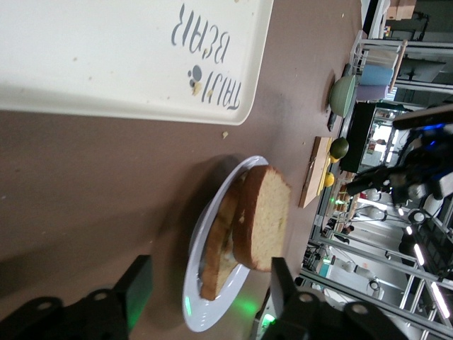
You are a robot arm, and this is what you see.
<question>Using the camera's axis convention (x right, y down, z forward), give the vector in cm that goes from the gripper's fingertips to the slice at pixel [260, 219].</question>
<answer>4.1, -1.7, 10.6</answer>
